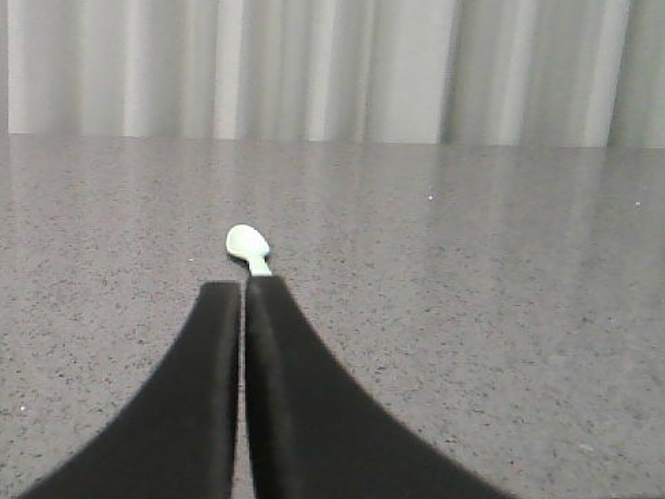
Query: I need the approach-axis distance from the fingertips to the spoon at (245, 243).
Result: 352 millimetres
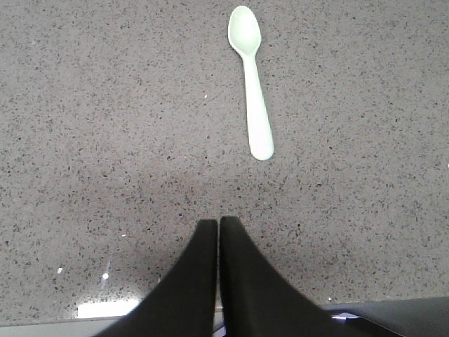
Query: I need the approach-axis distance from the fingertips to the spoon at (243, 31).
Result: 260 millimetres
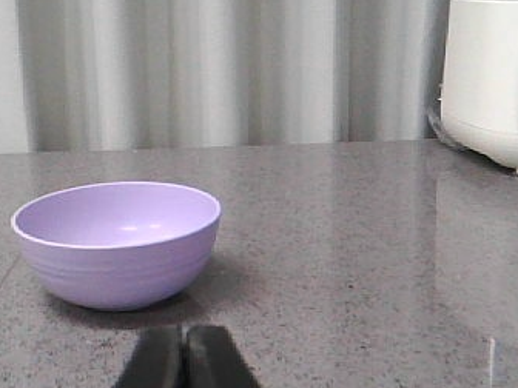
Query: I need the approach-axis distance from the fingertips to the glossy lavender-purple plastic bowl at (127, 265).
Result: 282 millimetres
